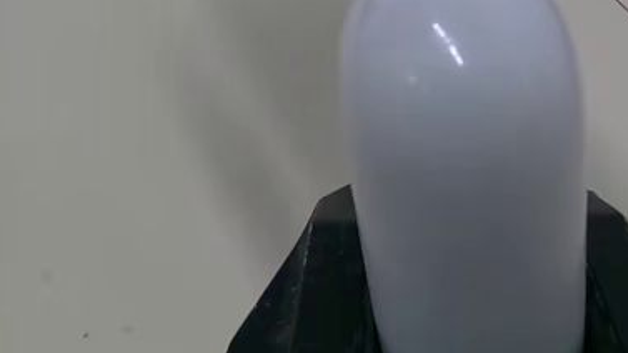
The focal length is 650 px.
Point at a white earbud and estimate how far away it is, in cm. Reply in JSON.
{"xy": [460, 79], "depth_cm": 5.8}
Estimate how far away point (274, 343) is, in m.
0.062
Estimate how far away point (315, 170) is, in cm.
20.5
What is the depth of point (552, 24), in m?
0.065
